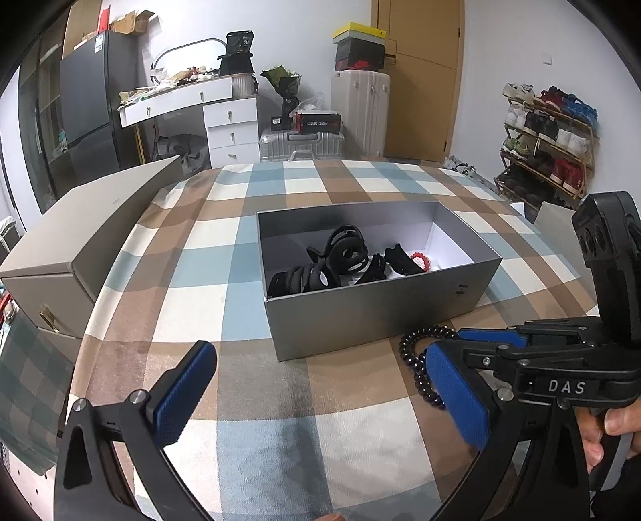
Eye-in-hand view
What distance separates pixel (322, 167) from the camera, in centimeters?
around 46.8 cm
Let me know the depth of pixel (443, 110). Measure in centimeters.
around 170.5 cm
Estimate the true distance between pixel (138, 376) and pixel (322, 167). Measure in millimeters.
around 464 mm
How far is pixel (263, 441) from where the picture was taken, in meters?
around 0.121 m
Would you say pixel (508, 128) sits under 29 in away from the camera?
nope
